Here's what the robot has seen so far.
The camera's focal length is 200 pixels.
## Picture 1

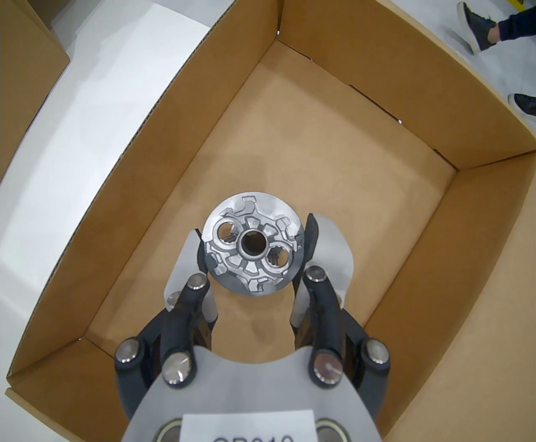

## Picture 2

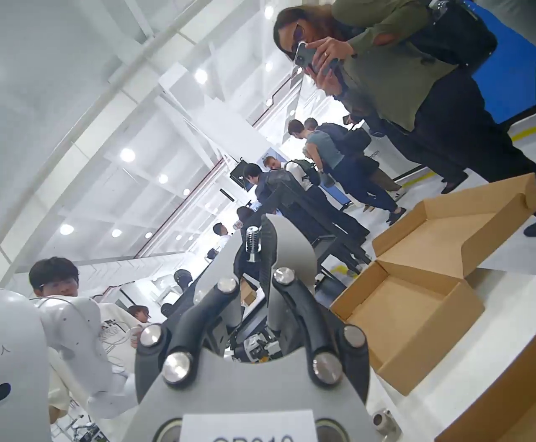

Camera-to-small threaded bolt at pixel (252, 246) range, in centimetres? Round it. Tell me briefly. Looks like 12 cm.
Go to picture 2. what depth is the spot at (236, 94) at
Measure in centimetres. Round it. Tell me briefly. About 334 cm from the camera.
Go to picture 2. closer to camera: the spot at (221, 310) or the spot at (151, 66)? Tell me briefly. I'd say the spot at (221, 310).
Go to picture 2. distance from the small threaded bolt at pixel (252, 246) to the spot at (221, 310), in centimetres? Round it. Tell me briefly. The distance is about 5 cm.
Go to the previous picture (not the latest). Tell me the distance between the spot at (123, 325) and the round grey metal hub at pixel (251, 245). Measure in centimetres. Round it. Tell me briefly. The distance is about 14 cm.
